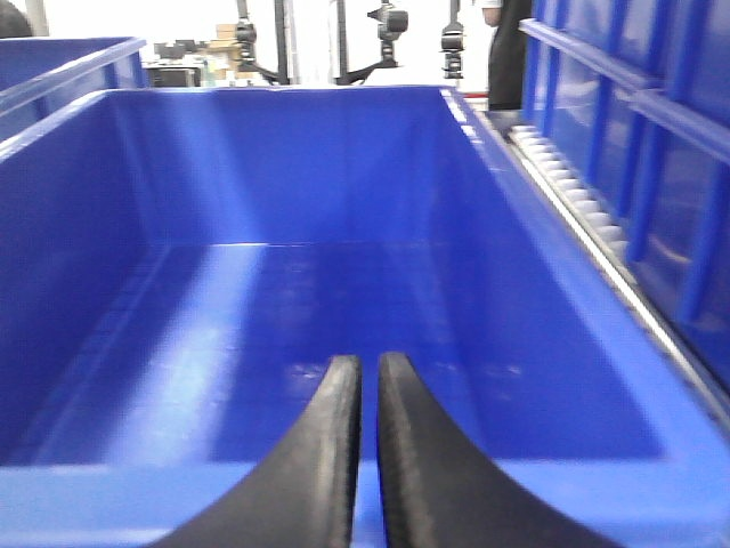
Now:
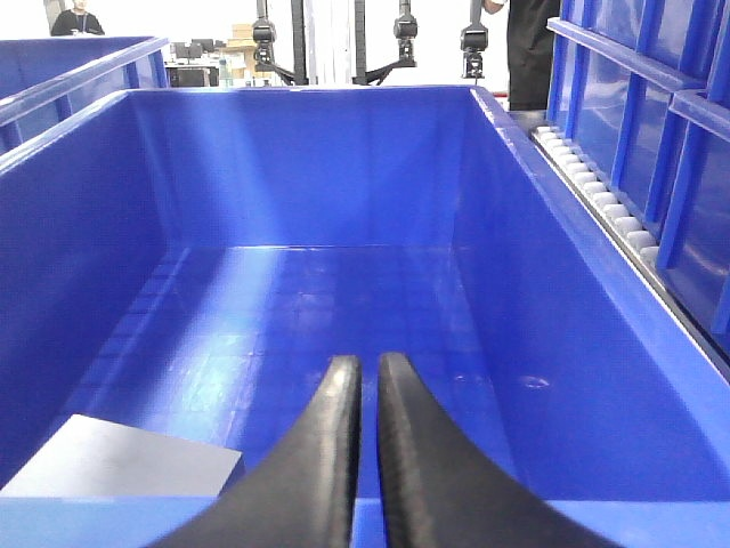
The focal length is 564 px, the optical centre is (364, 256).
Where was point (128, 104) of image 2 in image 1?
[106, 104]
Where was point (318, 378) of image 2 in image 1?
[299, 371]
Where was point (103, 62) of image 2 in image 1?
[81, 63]
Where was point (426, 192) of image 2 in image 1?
[402, 189]
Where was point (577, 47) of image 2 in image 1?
[549, 47]
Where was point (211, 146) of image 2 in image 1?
[190, 145]
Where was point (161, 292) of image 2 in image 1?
[142, 290]
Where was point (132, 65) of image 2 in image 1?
[113, 66]
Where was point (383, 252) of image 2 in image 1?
[362, 249]
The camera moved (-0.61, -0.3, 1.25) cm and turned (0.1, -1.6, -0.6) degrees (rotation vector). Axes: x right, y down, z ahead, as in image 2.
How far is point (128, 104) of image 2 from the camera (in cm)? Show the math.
Same point in image 1: (106, 104)
Lens distortion: small
With the camera's turn undone = (106, 104) rotated by (-0.1, 1.6, 0.6) degrees = (126, 104)
Disparity in x = 126 - 128 = -2 px, too small to triangulate
Depth ≈ 53.3 cm
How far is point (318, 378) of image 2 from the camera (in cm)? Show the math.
Same point in image 1: (299, 371)
Lens distortion: small
With the camera's turn undone = (299, 371) rotated by (-0.1, 1.6, 0.6) degrees = (314, 371)
Disparity in y = 371 - 378 = -7 px, too small to triangulate
Depth ≈ 42.6 cm
